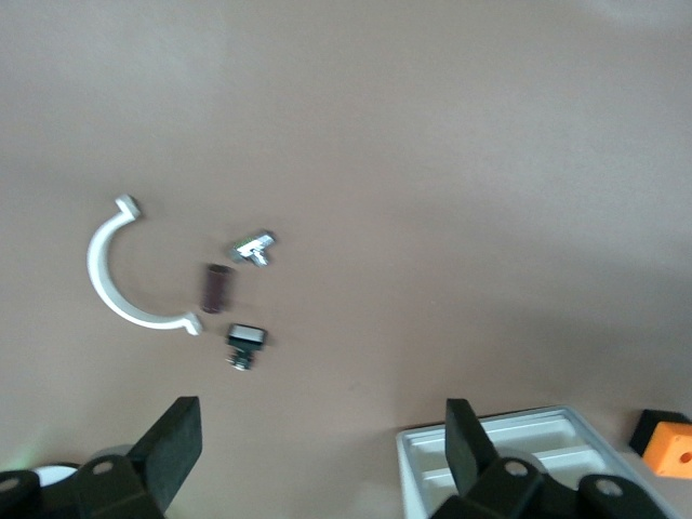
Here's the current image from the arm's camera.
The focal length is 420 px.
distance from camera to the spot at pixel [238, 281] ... 57.3 cm
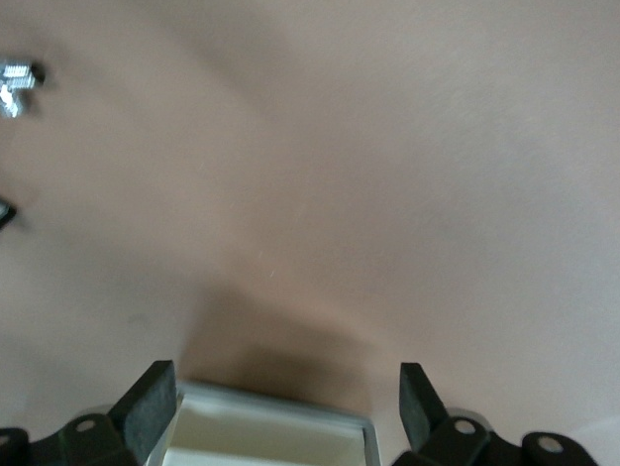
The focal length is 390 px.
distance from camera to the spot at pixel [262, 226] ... 35.3 cm
